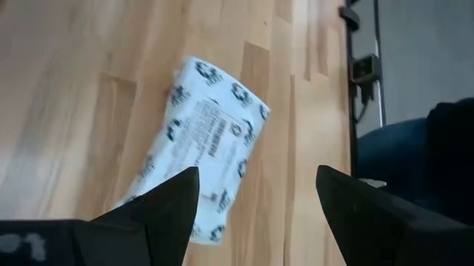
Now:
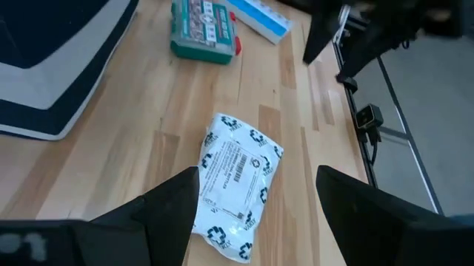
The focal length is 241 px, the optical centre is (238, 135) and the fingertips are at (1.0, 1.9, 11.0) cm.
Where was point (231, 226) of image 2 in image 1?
[202, 211]
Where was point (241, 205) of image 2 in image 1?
[215, 184]
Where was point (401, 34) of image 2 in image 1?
out of view
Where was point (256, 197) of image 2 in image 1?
[233, 172]
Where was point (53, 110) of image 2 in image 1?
out of view
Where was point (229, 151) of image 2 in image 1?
[203, 114]
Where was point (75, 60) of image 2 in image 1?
out of view
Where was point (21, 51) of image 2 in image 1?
out of view
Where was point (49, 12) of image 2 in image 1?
out of view
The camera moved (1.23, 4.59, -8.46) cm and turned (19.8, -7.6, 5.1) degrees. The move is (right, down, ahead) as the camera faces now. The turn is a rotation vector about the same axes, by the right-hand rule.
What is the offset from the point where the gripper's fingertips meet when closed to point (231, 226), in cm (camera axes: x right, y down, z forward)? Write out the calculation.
Match in image 1: (202, 211)
Lens distortion: small
With the camera's turn undone = (202, 211) rotated by (-19.8, 7.6, -5.1) degrees = (243, 319)
Disparity in y = 319 - 226 = 93 px
Pixels from centre = 319 - 135 = 184 px
Depth = (focal length * move down - pixels from centre * move ahead) / disparity = (241 * 4.59 - 184 * (-8.46)) / 93 = (1106.19 - (-1556.64)) / 93 = 2662.83 / 93 = 28.6 cm
Right of the camera = (x - centre x) * depth / focal length = (231 - 238) * 28.6 / 241 = -0.8 cm
Down from the camera = (y - centre y) * depth / focal length = (226 - 135) * 28.6 / 241 = 10.8 cm
From the fingertips = (right, down, depth) - fingertips = (-0.8, 10.8, 28.6) - (1.0, 1.9, 11.0) = (-1.8, 8.9, 17.6) cm
Between the fingers? no
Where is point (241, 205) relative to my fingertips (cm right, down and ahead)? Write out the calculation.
Match in image 1: (215, 184)
Lens distortion: small
With the camera's turn undone = (215, 184) rotated by (-19.8, 7.6, -5.1) degrees = (256, 282)
Disparity in y = 282 - 205 = 77 px
Pixels from centre = 282 - 135 = 147 px
Depth = (focal length * move down - pixels from centre * move ahead) / disparity = (241 * 4.59 - 147 * (-8.46)) / 77 = (1106.19 - (-1243.62)) / 77 = 2349.81 / 77 = 30.5 cm
Right of the camera = (x - centre x) * depth / focal length = (241 - 238) * 30.5 / 241 = 0.4 cm
Down from the camera = (y - centre y) * depth / focal length = (205 - 135) * 30.5 / 241 = 8.9 cm
From the fingertips = (right, down, depth) - fingertips = (0.4, 8.9, 30.5) - (1.0, 1.9, 11.0) = (-0.6, 7.0, 19.5) cm
Between the fingers? no
